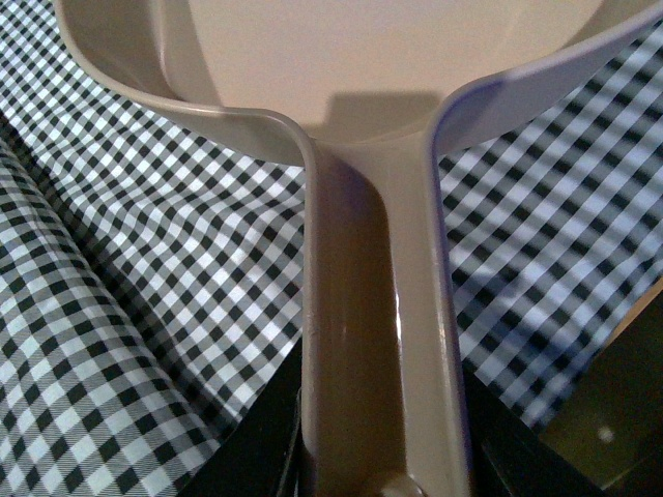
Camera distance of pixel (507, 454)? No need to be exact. 72 millimeters
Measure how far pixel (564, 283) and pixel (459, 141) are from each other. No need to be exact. 186 millimeters
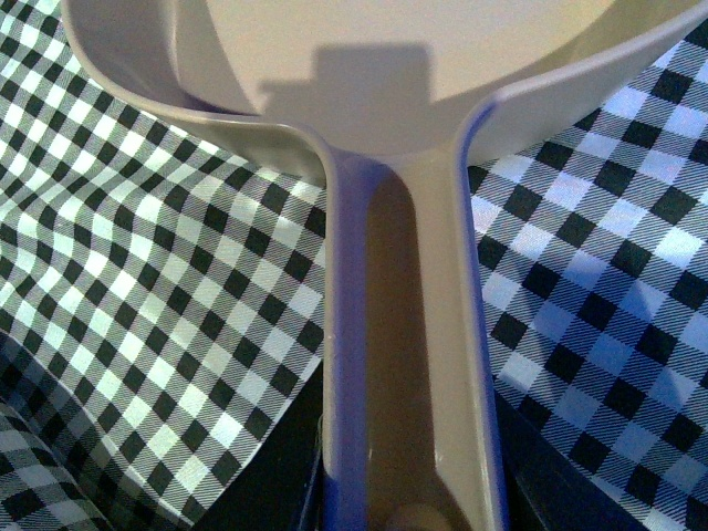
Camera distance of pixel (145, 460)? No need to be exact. 183 millimeters
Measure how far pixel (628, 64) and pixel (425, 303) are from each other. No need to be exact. 65 millimeters
